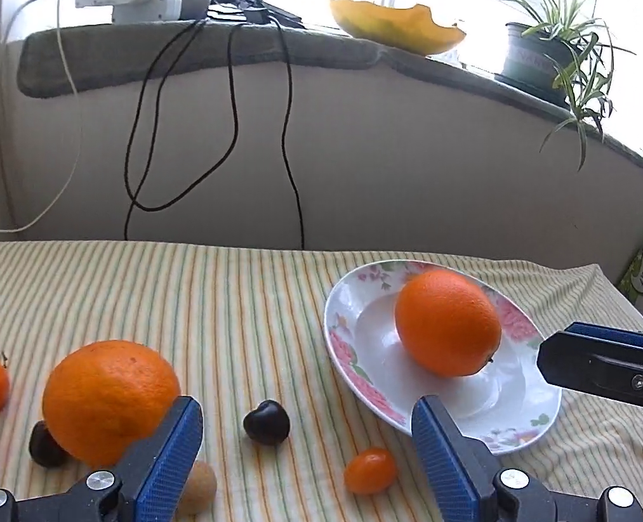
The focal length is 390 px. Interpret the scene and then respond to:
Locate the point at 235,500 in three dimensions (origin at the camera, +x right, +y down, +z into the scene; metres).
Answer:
(-0.043, 0.119, 0.166)

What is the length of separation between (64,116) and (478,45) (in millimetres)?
1252

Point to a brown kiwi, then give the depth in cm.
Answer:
(197, 487), 15.0 cm

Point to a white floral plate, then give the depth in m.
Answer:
(519, 418), 0.214 m

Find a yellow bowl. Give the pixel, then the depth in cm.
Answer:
(393, 25), 39.7 cm

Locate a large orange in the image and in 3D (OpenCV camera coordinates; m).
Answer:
[447,321], at (0.076, 0.035, 0.225)

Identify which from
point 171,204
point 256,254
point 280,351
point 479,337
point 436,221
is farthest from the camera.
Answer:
point 436,221

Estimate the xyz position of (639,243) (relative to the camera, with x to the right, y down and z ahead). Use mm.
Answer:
(734, -62, 680)

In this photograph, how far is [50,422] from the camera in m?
0.138

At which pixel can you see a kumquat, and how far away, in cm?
[368, 469], 17.6 cm

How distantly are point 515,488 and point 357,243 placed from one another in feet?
1.621

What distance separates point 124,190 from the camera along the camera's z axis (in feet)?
1.413

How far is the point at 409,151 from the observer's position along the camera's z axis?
0.486 m

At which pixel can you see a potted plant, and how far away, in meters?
(550, 51), 0.444 meters

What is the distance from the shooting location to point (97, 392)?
140mm

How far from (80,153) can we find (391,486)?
0.464 metres

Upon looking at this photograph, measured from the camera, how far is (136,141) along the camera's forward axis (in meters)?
0.399

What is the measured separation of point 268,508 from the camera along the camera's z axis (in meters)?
0.165

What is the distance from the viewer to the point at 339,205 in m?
0.513

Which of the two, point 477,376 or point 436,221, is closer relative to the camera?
point 477,376

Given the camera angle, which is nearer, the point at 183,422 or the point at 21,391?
the point at 183,422

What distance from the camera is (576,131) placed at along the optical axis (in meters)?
0.502

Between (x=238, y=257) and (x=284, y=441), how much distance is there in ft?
0.586
